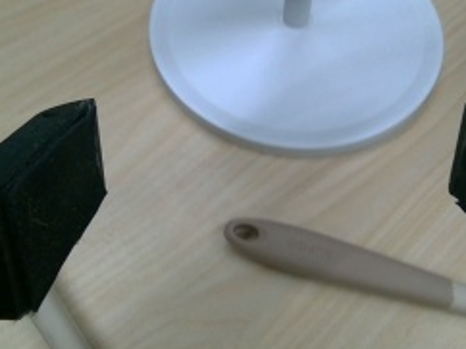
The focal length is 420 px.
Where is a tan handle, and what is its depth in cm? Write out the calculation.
Position in the image: (301, 251)
Edges: (223, 232), (451, 289)
Size in the image = √((451 − 223)² + (289 − 232)²) = 235 px
Real size ≈ 11.8 cm
Depth = focal length × real size / size in the image = 420 × 11.8 / 235 = 21.1 cm
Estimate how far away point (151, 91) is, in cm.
27.9
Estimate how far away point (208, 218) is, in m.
0.236
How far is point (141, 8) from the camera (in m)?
0.319
